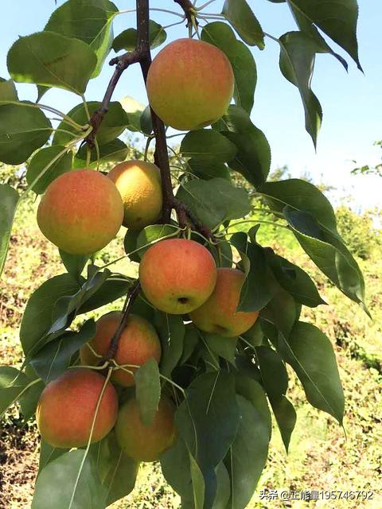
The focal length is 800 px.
[INFO] the thick brown branch located at (110, 91) tip-to-tip length: 8.6 cm
[INFO] the tree branch located at (123, 320) real-world length: 7.7 cm
[INFO] estimated width of the cluster of pears located at (161, 268): 16.1 cm
